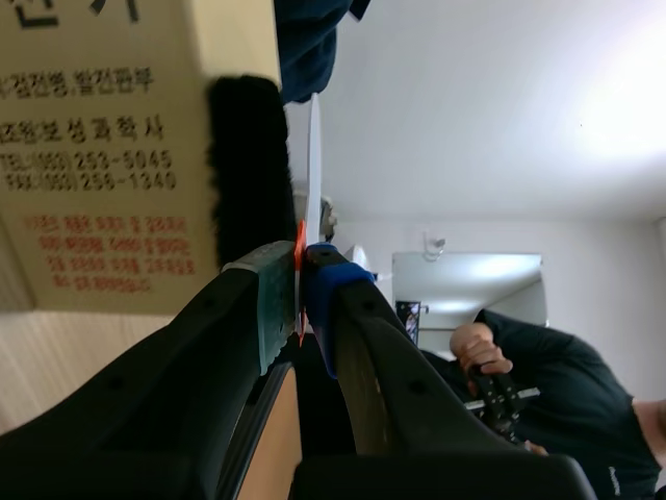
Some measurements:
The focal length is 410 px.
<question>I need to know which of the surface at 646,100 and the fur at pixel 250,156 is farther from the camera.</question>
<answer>The surface at 646,100</answer>
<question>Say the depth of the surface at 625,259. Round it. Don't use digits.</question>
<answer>Two hundred twenty-four centimetres</answer>
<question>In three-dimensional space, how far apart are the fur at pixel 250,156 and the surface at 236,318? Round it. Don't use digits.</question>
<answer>Nine centimetres</answer>
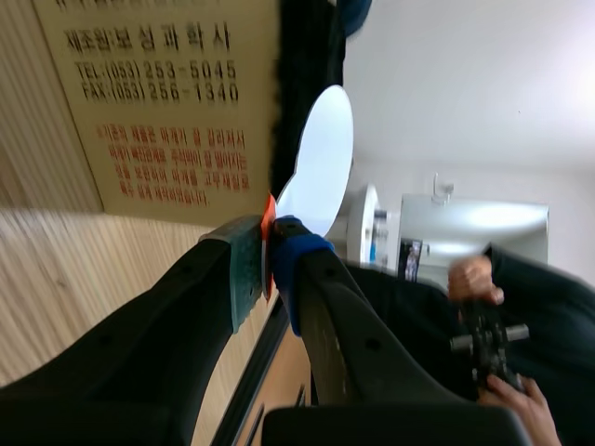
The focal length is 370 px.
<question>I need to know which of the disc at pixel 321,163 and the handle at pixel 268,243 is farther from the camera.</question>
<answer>The disc</answer>
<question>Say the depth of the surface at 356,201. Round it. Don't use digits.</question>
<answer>Two hundred sixteen centimetres</answer>
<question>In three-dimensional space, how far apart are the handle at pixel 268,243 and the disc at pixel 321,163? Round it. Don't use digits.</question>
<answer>Six centimetres</answer>
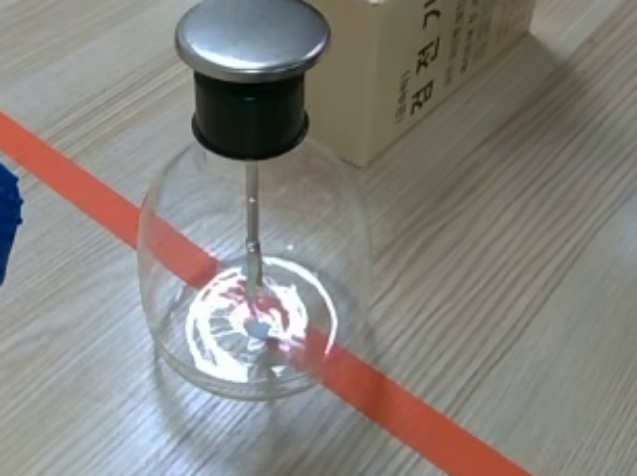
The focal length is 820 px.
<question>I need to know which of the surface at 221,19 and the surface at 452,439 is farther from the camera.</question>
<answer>The surface at 452,439</answer>
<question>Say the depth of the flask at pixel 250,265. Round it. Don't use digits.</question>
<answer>Thirty centimetres</answer>
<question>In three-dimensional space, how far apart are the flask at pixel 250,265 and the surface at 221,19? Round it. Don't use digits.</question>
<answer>Nine centimetres</answer>
